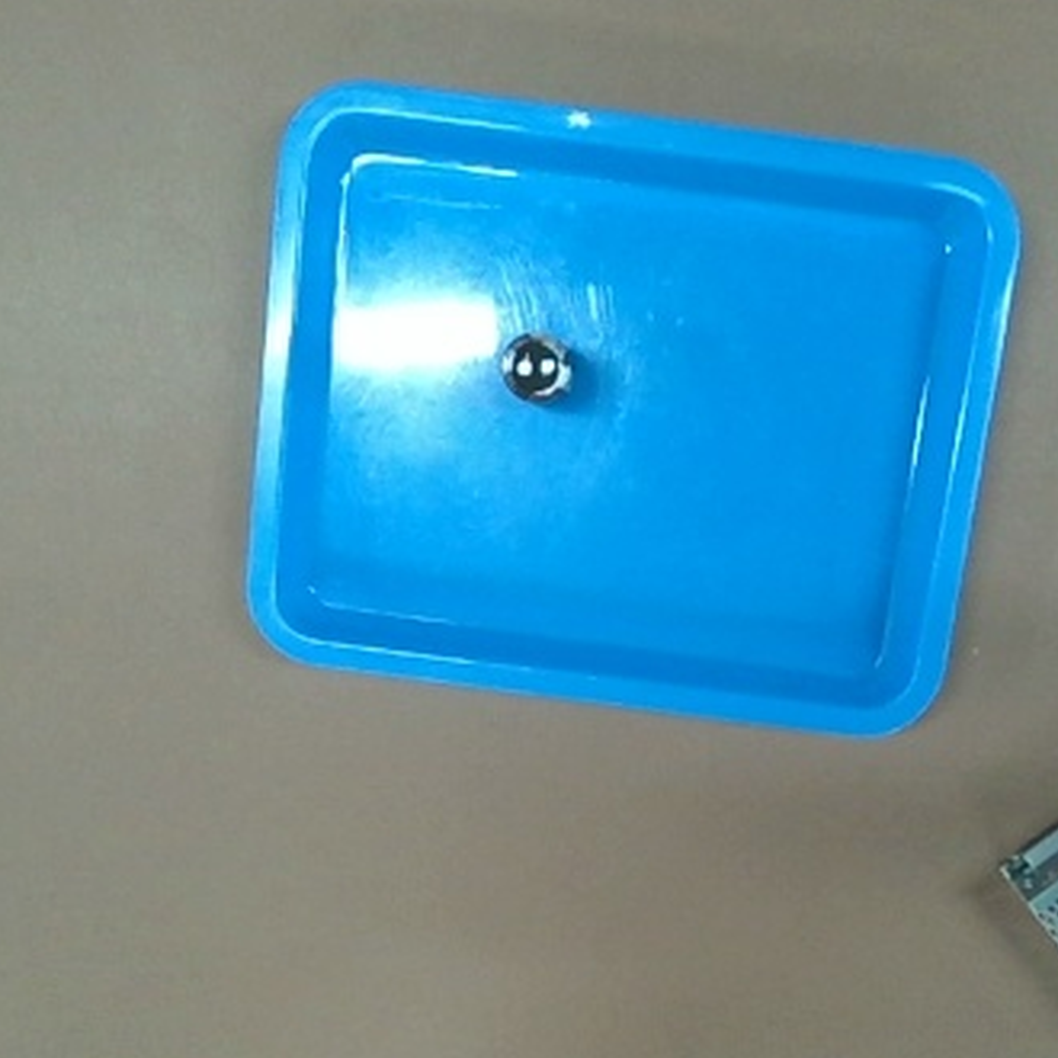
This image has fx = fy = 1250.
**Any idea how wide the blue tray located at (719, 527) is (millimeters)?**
~331 mm

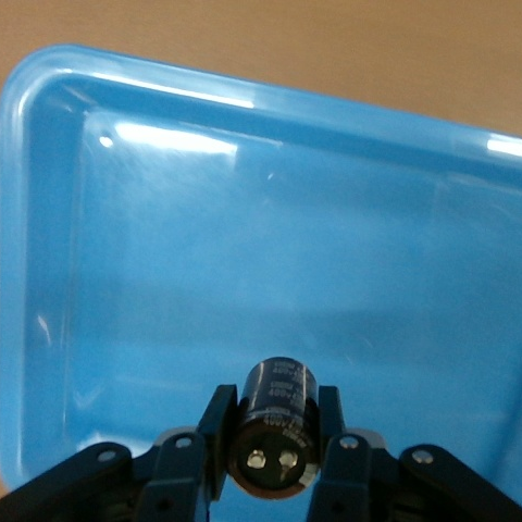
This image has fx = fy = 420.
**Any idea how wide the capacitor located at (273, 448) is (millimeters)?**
~25 mm

